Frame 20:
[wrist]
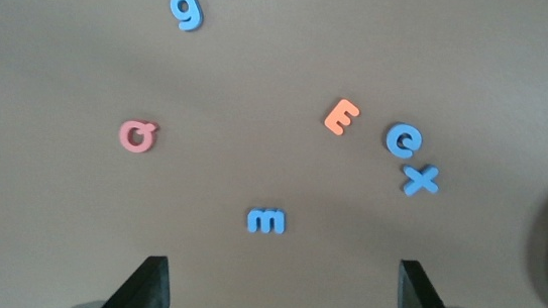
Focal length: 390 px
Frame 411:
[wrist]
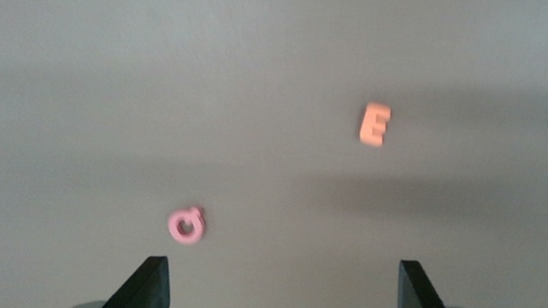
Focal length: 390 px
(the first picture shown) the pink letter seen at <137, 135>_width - 35 mm
